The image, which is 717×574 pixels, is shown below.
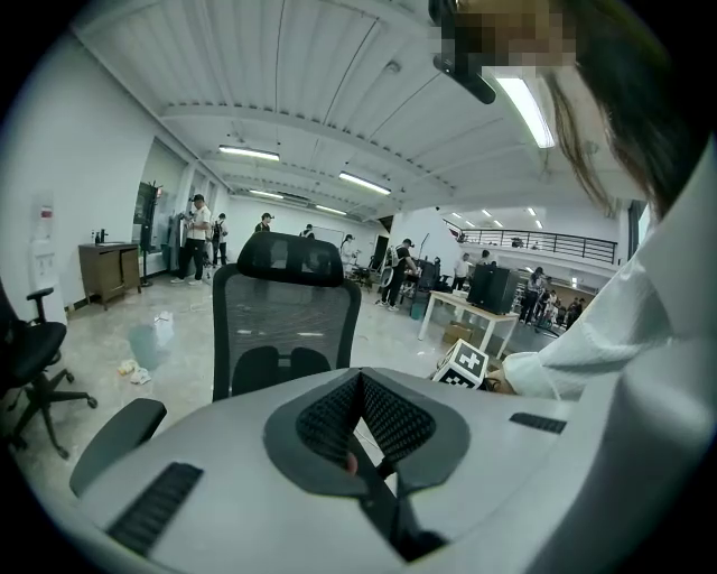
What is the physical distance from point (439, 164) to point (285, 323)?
3.500 meters

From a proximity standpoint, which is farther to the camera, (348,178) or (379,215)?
(379,215)

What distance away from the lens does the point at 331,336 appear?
23.00 inches

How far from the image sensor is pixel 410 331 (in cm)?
278.7

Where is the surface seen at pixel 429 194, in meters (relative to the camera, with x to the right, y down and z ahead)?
(1.771, -2.302, 3.758)

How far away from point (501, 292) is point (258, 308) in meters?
2.171

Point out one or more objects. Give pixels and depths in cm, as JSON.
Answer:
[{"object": "backrest", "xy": [285, 326], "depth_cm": 54.0}]

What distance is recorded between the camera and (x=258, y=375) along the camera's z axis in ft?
1.505

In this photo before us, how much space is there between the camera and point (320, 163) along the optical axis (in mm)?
3355

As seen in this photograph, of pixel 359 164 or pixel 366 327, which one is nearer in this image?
pixel 366 327

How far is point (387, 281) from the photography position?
3764mm

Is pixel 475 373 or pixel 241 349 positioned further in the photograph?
pixel 241 349

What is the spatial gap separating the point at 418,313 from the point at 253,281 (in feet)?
11.565

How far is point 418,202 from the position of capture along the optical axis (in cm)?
409.9

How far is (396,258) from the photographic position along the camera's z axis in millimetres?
3547

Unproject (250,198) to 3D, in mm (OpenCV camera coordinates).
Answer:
(-3463, -2794, 4519)

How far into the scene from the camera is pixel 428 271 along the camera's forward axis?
4.168 meters

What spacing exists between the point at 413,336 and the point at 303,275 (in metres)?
2.451
